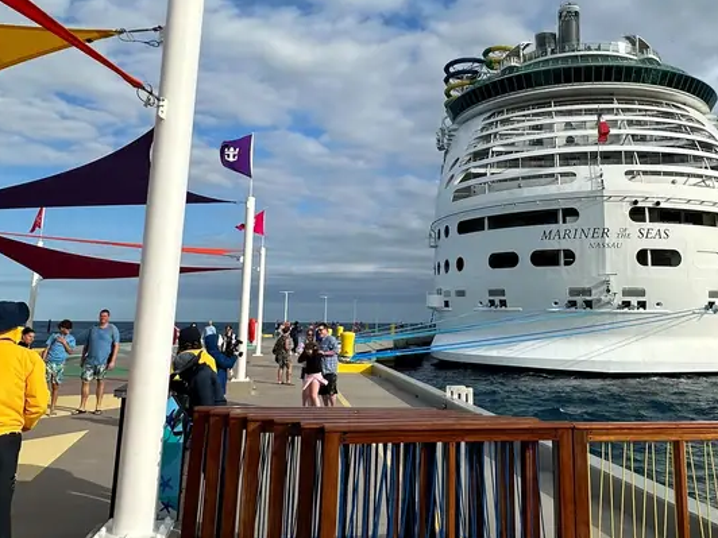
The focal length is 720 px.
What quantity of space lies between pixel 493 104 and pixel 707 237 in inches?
578

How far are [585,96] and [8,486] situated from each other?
111 ft

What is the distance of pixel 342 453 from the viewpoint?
472 centimetres

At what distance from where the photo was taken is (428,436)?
170 inches

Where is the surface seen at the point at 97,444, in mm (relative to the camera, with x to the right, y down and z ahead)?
(-3329, 2193, 10003)

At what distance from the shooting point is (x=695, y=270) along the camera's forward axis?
2606 centimetres

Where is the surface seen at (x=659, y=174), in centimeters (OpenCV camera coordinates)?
(1188, -378, 2717)

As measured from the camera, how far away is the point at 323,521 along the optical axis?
408 centimetres

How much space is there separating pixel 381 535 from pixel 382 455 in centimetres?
79

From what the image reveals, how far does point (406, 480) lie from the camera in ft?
15.2

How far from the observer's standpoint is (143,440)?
501 cm

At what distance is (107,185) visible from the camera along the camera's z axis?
13.9 metres

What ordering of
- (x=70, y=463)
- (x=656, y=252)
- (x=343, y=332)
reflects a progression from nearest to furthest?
1. (x=70, y=463)
2. (x=656, y=252)
3. (x=343, y=332)

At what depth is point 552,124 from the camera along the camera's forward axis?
32.2 meters

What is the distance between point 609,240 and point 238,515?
77.7ft

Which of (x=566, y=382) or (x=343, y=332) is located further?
(x=343, y=332)

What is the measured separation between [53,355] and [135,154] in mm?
4326

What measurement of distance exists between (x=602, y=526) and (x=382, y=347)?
36564mm

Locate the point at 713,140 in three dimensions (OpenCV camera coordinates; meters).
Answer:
(15.99, -5.81, 30.67)

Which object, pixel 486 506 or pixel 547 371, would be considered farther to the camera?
pixel 547 371

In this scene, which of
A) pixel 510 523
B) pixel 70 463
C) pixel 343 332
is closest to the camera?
pixel 510 523

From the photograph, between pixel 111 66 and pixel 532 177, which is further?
pixel 532 177

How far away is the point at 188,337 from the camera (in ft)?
22.4
